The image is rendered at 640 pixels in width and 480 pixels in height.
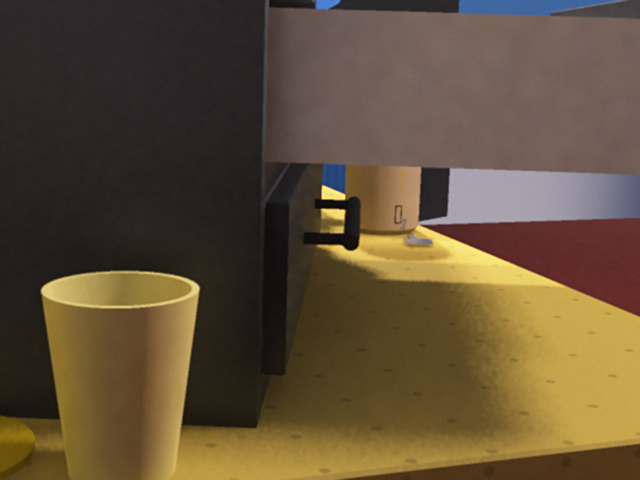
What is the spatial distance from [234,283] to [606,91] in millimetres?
201

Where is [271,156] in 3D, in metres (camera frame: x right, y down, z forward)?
(-0.024, -0.041, 0.508)

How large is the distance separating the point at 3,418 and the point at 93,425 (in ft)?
0.316

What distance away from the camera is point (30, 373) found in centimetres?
50.5

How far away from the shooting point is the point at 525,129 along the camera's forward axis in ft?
1.641

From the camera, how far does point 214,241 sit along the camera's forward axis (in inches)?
19.22

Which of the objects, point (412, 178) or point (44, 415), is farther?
point (412, 178)

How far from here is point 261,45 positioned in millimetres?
470

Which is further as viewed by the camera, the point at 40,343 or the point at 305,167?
the point at 305,167

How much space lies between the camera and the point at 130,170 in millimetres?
484

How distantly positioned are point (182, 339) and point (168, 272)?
0.071m

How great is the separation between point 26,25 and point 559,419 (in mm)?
326

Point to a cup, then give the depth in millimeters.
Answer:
(120, 370), 414 millimeters

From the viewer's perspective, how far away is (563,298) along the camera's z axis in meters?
0.789

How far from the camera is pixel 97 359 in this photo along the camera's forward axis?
412mm

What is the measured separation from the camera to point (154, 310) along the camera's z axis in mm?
412

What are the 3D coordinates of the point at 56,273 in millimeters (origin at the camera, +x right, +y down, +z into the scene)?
(-126, 16, 495)

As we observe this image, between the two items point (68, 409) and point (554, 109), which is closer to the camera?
point (68, 409)
